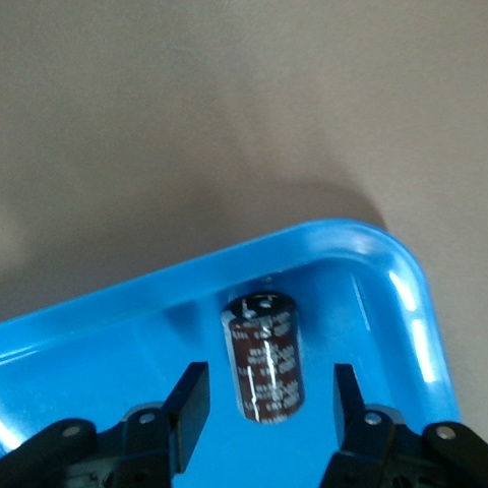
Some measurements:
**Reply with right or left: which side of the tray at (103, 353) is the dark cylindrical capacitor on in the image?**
right

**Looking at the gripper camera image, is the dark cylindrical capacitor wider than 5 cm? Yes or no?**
no

